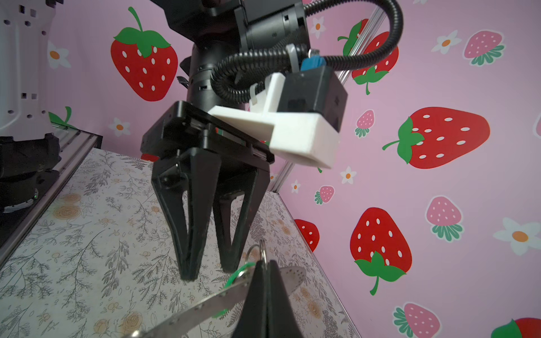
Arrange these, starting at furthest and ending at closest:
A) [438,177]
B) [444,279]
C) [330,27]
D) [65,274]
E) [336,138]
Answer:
1. [330,27]
2. [438,177]
3. [444,279]
4. [65,274]
5. [336,138]

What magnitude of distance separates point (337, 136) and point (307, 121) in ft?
0.08

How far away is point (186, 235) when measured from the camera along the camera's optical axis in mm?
138

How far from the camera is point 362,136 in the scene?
0.69 meters

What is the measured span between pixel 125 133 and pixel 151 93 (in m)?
0.16

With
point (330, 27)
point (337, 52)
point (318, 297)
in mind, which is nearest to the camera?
point (318, 297)

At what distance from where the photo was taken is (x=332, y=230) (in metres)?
0.69

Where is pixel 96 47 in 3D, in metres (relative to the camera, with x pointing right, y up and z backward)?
(-0.467, 0.300, -0.517)

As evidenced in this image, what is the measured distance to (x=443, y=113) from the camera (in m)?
0.51

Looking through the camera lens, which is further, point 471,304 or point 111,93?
point 111,93

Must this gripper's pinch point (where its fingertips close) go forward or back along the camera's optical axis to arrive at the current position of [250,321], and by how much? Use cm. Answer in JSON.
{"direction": "back", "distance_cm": 3.4}

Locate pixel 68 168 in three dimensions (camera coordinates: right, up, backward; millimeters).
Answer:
(-490, -8, -467)

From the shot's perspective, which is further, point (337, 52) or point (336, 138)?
point (337, 52)

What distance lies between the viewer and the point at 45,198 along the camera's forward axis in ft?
1.26

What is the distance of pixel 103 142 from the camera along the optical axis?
2.069ft

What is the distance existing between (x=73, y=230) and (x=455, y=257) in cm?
80.7

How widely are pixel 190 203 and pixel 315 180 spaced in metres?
0.73

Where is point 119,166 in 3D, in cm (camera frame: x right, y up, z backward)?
(-43.6, -0.6, -56.0)

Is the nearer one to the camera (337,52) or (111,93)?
(111,93)

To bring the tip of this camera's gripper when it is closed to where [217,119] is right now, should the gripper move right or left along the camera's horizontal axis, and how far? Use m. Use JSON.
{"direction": "left", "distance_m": 0.036}

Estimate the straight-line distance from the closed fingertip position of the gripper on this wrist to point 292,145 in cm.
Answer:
6.1

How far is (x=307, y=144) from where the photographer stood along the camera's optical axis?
93 mm

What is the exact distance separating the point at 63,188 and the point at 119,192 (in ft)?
0.34

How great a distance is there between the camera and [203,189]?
12.4 cm

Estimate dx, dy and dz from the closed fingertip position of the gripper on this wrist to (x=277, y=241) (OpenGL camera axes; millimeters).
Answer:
(38, -197, -560)

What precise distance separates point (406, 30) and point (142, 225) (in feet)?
3.19

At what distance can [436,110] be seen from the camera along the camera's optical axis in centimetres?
52.5
